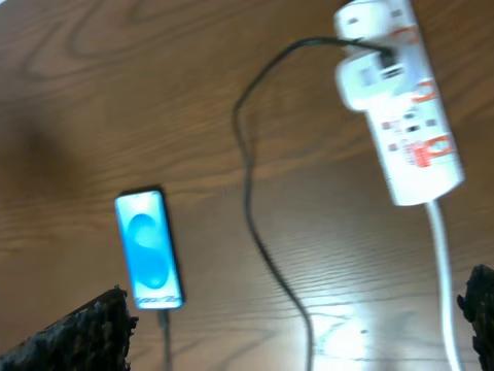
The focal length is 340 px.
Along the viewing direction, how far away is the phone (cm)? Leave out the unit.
43.2

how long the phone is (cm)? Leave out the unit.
15.9

